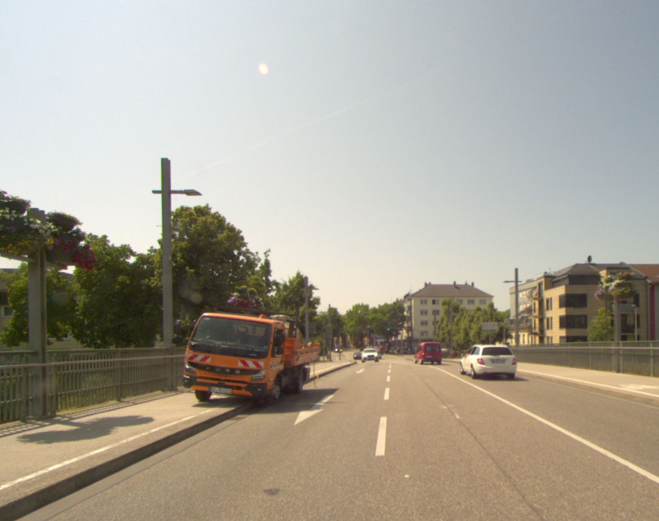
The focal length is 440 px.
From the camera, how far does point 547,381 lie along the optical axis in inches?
609

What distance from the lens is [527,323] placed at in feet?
219

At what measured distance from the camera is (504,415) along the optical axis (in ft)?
28.5

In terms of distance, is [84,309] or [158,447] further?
[84,309]

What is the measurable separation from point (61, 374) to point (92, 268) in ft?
7.32

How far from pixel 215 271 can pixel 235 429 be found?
37.1 metres

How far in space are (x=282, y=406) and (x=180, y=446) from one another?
4.74 meters

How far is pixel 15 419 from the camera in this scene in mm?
8783

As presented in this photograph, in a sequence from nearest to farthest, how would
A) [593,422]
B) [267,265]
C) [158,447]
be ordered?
[158,447], [593,422], [267,265]

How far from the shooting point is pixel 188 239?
46.7 metres

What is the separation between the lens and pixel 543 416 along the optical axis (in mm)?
8349

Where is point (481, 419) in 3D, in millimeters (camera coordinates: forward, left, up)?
(8287, -3109, -3218)

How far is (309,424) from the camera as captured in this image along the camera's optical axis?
29.2 ft

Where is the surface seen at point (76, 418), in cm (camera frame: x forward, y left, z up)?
(1005, 519, -340)

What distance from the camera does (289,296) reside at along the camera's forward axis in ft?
153

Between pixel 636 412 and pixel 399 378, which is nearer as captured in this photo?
pixel 636 412

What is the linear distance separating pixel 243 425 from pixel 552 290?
56.6 metres

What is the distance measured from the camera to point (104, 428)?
8772 millimetres

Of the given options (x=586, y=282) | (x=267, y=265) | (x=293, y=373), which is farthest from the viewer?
(x=267, y=265)

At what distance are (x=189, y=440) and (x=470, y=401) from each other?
7041 millimetres

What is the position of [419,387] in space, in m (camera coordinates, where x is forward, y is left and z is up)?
(15.07, -3.25, -4.52)

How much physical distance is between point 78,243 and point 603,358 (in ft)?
61.4

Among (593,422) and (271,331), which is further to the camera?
(271,331)
